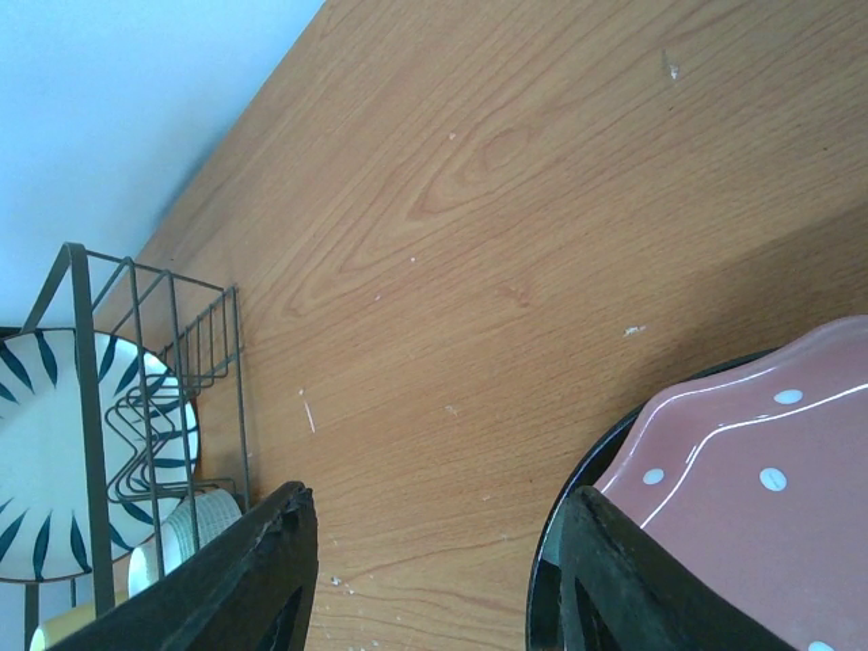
How far sideways must you move the gripper to be aligned with the white dark-striped plate at (44, 487)?
a. 308 mm to the left
b. 308 mm to the right
a.

In the wrist camera image, does the gripper need to move up or down to point straight at the black plate at (544, 593)?
a. up
b. down
b.

Give the lateral move that would center the gripper on the pink plate at (737, 468).
a. 83 mm to the left
b. 83 mm to the right
b.

how far forward must the claw go to be level with the pink plate at (737, 468)
a. 66 mm
b. 43 mm
b.

I need the approach-axis distance from the fingertips to the white dark-striped plate at (44, 487).
a. 483 mm
b. 229 mm
b.

how much to nudge the hand left or right for the black plate at (544, 593)
a. 39 mm to the right
b. 39 mm to the left
a.

